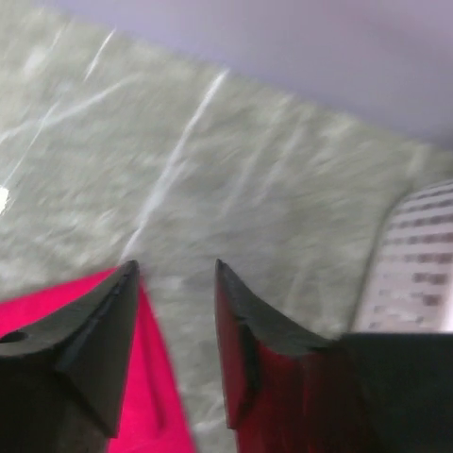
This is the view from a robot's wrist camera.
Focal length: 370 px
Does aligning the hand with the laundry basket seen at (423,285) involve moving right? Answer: Yep
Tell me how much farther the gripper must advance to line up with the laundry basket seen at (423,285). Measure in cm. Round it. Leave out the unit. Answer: 2
